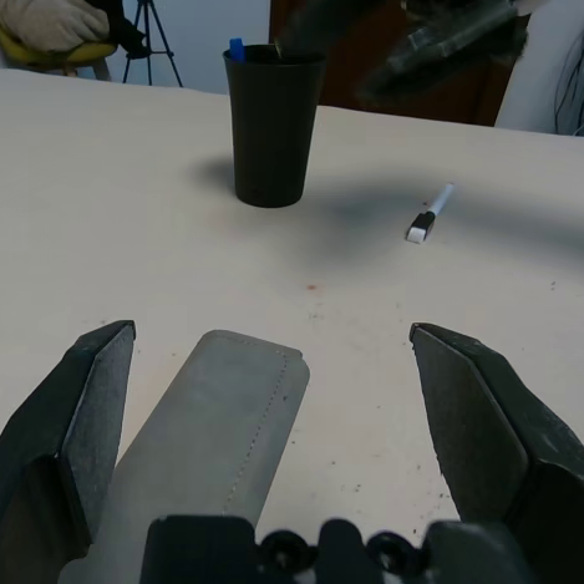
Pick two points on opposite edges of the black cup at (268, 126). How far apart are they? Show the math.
True span ≈ 6.3 cm
Endpoints: (232, 126), (313, 126)
Span in the image = 313 − 232 = 81 px
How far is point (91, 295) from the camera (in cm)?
31.2
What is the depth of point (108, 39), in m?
1.50
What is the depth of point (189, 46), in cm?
211.9
